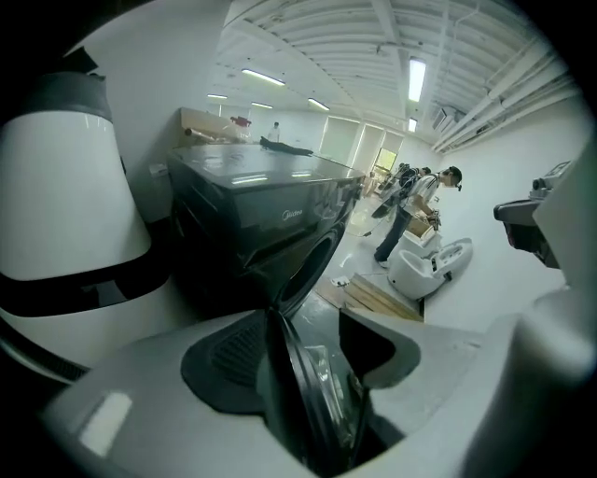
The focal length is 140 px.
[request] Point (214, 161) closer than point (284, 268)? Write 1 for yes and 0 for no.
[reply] 1
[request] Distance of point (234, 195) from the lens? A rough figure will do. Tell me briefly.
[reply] 13 centimetres from the camera.
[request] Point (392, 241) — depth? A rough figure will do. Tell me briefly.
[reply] Looks like 166 centimetres.
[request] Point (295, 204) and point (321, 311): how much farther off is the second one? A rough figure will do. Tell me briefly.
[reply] About 68 centimetres further away.
